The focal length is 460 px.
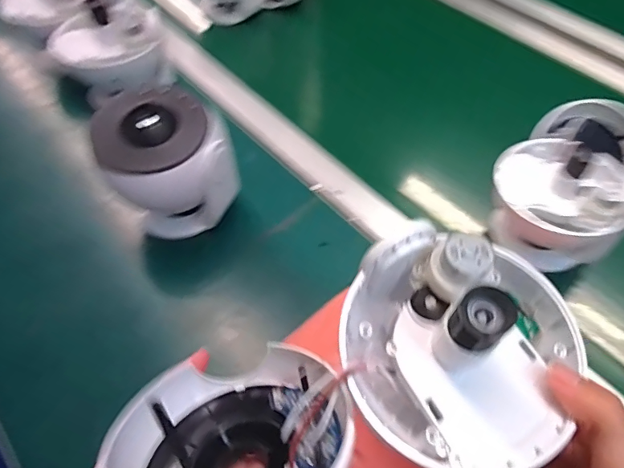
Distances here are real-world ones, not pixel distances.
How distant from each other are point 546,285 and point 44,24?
2.115 feet

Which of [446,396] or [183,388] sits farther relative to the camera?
[183,388]

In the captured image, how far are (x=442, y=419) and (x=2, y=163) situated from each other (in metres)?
0.553

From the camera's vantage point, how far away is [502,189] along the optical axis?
0.423m

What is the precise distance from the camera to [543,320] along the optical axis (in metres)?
0.240

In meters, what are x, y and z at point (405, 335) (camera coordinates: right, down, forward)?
(0.047, 0.052, 0.227)

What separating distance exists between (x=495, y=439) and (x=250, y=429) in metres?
0.128

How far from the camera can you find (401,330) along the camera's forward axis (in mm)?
229

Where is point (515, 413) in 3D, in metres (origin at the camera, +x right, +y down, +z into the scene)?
(0.096, 0.085, 0.207)

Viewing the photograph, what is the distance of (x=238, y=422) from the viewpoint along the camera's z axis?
254 mm

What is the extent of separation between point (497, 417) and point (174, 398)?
0.561 feet

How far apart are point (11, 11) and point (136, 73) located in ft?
0.576

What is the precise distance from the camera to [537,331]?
24.2 cm

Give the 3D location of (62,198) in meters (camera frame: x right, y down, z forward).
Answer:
(-0.271, -0.037, 0.528)

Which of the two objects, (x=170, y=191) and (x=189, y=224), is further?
(x=189, y=224)

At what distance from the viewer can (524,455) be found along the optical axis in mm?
193

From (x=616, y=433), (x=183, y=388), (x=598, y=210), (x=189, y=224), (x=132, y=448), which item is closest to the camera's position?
(x=616, y=433)

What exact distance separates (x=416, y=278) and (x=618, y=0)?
5.033 feet

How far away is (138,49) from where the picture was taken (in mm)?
554

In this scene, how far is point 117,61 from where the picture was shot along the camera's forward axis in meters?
0.547

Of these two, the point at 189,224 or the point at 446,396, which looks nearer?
the point at 446,396

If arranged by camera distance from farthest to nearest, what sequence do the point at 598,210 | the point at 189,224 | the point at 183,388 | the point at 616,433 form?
the point at 189,224, the point at 598,210, the point at 183,388, the point at 616,433

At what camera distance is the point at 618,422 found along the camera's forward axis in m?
0.187
